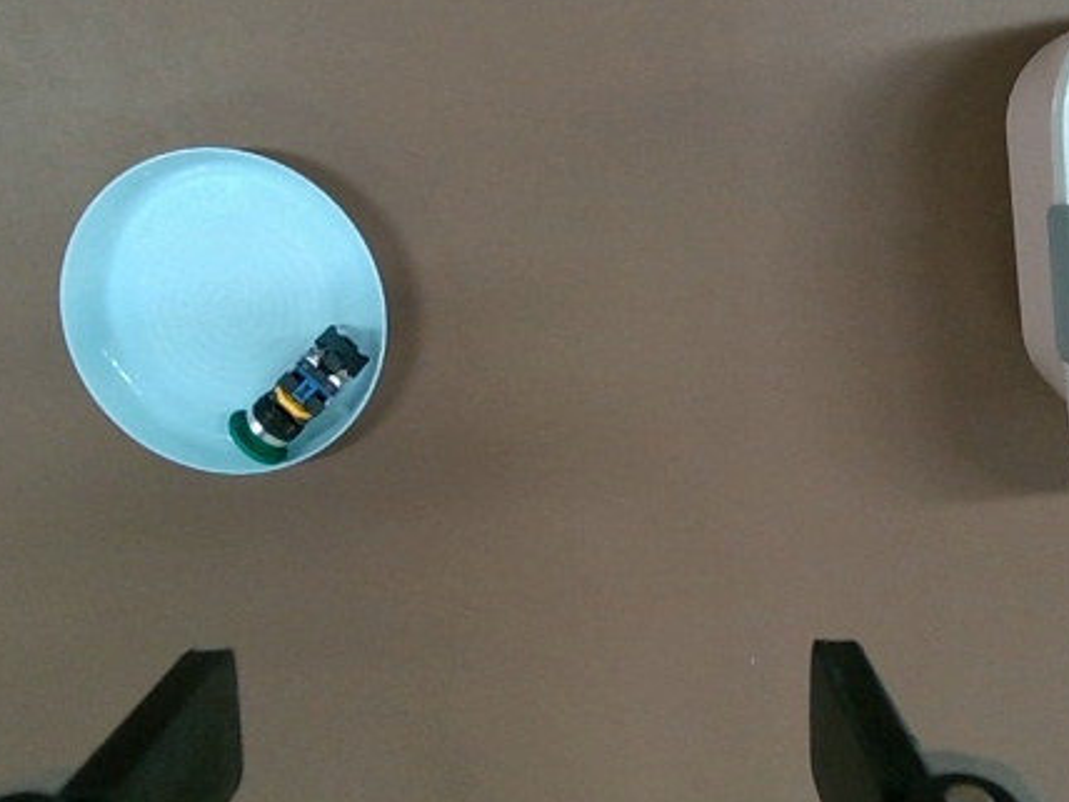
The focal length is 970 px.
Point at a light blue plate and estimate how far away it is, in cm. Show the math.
Location: (211, 261)
Opposite edges: (103, 191), (343, 431)
Apparent size = sqrt((343 - 103)^2 + (431 - 191)^2) = 339 px
True size: about 18.5 cm
Depth = focal length * true size / apparent size = 970 * 18.5 / 339 = 52.9 cm
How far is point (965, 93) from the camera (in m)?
0.501
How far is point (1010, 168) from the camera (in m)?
0.496
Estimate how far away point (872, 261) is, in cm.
52.2
